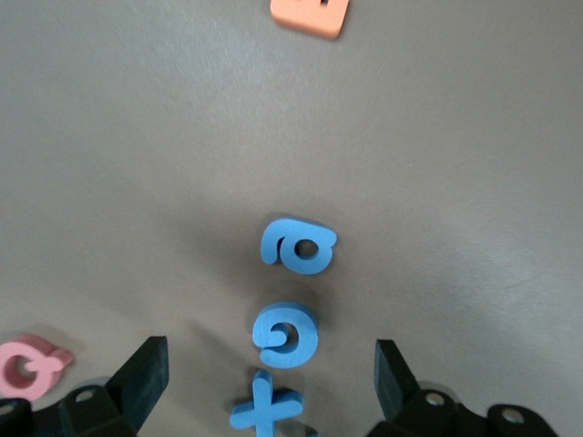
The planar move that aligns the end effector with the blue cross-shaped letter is 7 millimetres left and 35 millimetres down.
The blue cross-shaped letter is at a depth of 177 millimetres.
